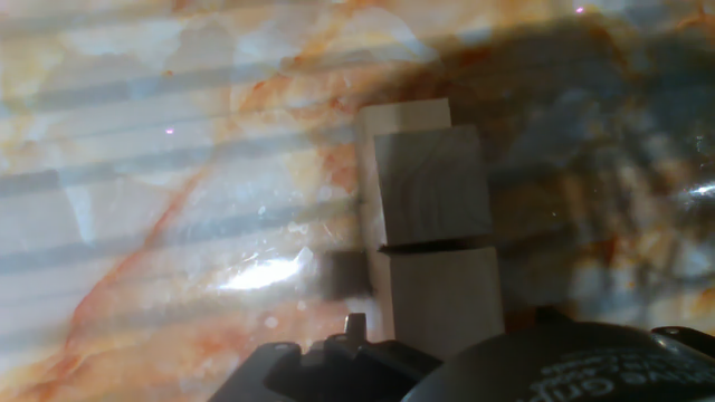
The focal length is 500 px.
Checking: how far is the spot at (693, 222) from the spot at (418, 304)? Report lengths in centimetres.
22.7 centimetres
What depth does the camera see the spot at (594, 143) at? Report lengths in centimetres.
32.8 centimetres
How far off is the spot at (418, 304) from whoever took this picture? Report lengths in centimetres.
21.8 centimetres
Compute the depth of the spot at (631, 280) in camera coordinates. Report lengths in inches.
13.0 inches
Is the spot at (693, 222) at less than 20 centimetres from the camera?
No
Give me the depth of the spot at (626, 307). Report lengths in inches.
12.9 inches
